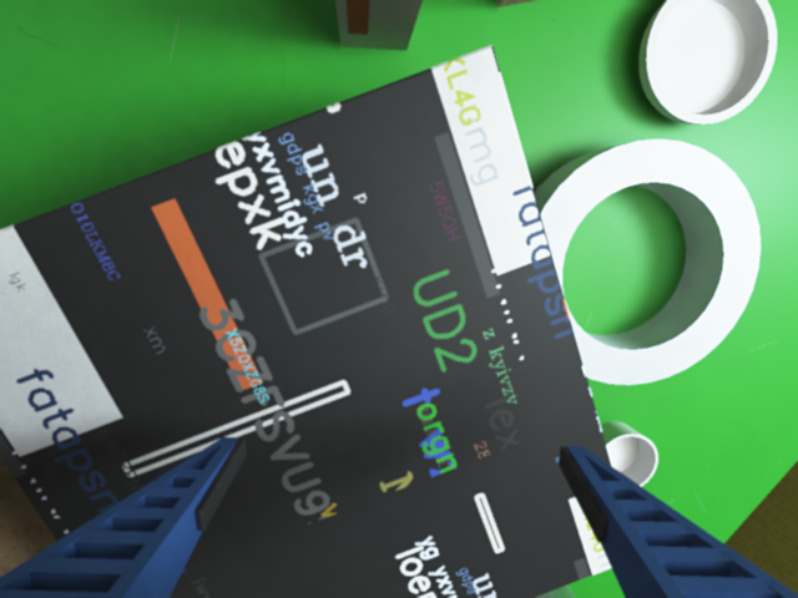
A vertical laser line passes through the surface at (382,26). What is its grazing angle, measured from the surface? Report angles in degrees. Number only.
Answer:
0
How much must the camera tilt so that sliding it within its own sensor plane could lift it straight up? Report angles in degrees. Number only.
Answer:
77
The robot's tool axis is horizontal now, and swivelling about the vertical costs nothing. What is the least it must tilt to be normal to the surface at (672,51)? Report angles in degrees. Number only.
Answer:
90
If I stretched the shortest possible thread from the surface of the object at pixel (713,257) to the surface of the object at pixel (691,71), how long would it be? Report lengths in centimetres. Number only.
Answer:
1.2
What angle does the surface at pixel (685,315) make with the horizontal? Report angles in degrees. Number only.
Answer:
90
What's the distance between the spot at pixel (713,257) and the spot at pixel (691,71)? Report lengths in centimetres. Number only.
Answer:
8.5
